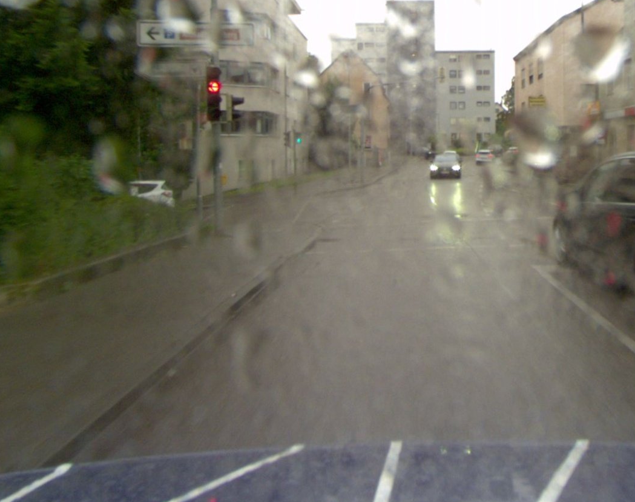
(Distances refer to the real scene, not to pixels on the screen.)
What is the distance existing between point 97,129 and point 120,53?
2258 mm

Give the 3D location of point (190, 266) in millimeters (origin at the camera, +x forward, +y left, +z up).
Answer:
(8886, 1842, -177)

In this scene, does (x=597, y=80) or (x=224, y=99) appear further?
(x=224, y=99)

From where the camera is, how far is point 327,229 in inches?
569

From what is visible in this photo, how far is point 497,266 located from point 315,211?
38.2 ft

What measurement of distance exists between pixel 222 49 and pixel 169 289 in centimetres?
553

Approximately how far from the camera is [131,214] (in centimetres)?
1087

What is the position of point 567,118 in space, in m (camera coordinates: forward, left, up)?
(30.39, -15.02, 7.81)

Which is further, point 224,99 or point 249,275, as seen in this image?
point 224,99

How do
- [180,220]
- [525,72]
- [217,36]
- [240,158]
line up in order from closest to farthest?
[217,36]
[180,220]
[240,158]
[525,72]

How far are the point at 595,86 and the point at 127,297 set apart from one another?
103 feet

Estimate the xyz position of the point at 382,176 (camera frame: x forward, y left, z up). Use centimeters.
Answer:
(3588, -451, 495)

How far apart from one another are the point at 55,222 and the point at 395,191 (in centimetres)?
2010

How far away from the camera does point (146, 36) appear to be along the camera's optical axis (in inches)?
426

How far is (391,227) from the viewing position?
13.5 metres

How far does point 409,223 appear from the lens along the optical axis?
14370 millimetres

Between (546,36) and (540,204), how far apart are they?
68.9 ft

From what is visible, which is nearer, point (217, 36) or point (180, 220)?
point (217, 36)

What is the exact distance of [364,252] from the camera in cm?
1043

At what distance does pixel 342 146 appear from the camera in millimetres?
44747

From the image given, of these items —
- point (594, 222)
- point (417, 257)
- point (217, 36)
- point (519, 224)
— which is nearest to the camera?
point (594, 222)

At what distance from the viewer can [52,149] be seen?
13.0 meters

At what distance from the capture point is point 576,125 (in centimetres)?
3040
